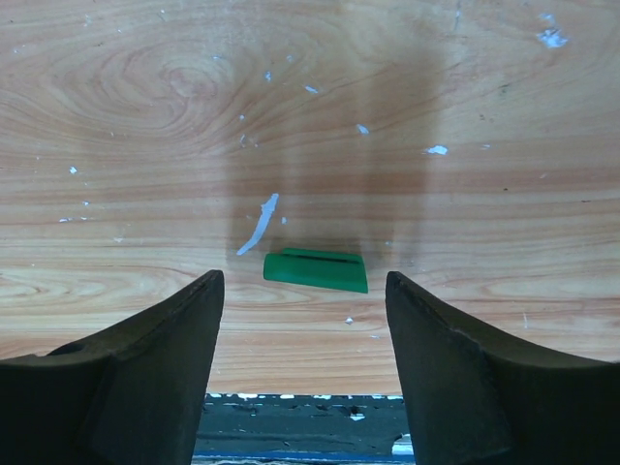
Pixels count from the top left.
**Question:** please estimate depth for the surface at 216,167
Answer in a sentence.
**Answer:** Relative to the camera, the surface at 216,167 sits at a depth of 5.4 inches.

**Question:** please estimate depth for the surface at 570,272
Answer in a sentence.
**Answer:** Relative to the camera, the surface at 570,272 sits at a depth of 5.9 inches.

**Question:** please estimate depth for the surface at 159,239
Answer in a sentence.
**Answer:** Relative to the camera, the surface at 159,239 sits at a depth of 6.2 inches.

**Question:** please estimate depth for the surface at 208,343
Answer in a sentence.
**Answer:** Relative to the camera, the surface at 208,343 sits at a depth of 5.0 inches.

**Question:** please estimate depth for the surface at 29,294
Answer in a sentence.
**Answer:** Relative to the camera, the surface at 29,294 sits at a depth of 7.2 inches.

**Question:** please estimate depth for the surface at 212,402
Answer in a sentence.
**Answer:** Relative to the camera, the surface at 212,402 sits at a depth of 8.6 inches.

